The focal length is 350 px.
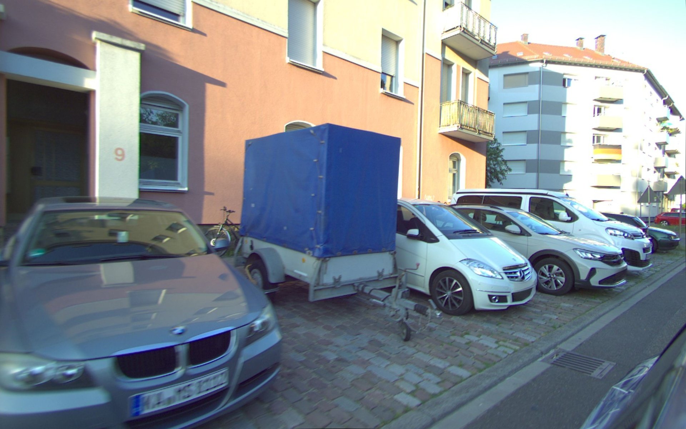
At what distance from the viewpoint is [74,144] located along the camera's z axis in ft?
27.7

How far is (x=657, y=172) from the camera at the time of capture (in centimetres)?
4373

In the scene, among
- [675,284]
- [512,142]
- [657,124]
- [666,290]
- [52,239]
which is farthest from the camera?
[657,124]

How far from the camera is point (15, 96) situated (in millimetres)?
7776

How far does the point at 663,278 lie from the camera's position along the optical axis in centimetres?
800

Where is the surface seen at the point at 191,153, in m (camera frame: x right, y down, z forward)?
(-3.34, -1.24, 8.06)

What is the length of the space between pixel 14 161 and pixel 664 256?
18.2 metres

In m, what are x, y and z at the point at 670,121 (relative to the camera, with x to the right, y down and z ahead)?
(38.49, -9.89, 41.18)

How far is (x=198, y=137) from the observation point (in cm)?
817

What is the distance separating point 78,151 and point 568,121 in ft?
132

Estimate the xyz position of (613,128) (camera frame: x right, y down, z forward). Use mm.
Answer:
(27983, -8046, 36110)

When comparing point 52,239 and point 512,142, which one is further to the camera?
point 512,142

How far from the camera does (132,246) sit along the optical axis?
4.00 meters

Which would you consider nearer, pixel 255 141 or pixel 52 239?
pixel 52 239

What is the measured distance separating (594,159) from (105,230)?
42872 mm

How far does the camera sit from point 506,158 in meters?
32.4

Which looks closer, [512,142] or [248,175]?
[248,175]

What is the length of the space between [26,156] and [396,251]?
27.7 feet

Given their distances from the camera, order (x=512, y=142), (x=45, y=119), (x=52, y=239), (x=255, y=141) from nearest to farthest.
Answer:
1. (x=52, y=239)
2. (x=255, y=141)
3. (x=45, y=119)
4. (x=512, y=142)

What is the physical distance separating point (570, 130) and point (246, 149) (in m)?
39.5

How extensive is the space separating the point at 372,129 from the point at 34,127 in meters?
8.08

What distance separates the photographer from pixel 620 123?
115 ft

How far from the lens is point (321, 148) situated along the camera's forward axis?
419 centimetres
